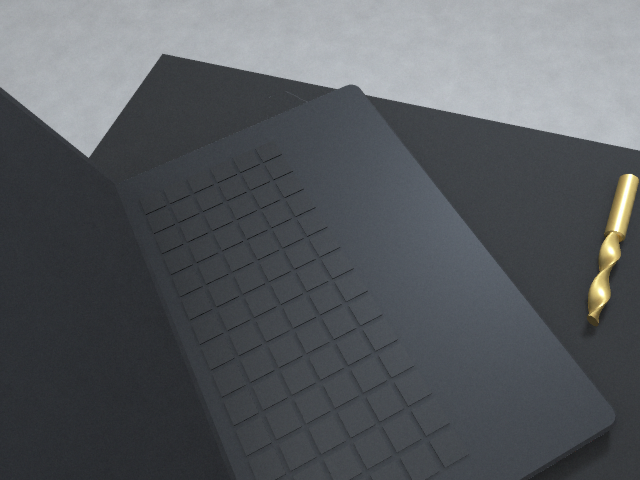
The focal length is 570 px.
In terms of distance to the camera, between the laptop @ [267, 316] and the spot at pixel [374, 94] the larger belongs to the spot at pixel [374, 94].
The spot at pixel [367, 228] is at a depth of 0.394 metres.
Comparing how far the spot at pixel [97, 427] and the spot at pixel [53, 113] are from the camera, the farther is the spot at pixel [53, 113].
In camera coordinates, the spot at pixel [381, 92] has a depth of 1.492 metres.
